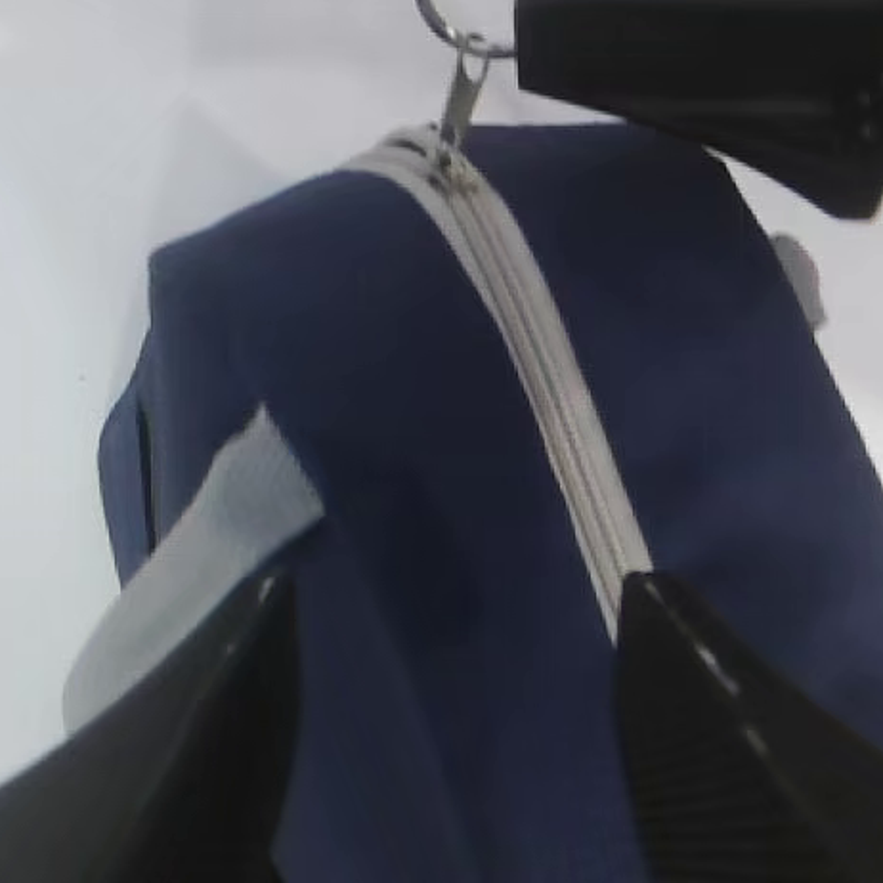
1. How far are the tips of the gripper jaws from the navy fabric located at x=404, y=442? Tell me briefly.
From the fingertips, the distance to the navy fabric located at x=404, y=442 comes to 36 mm.
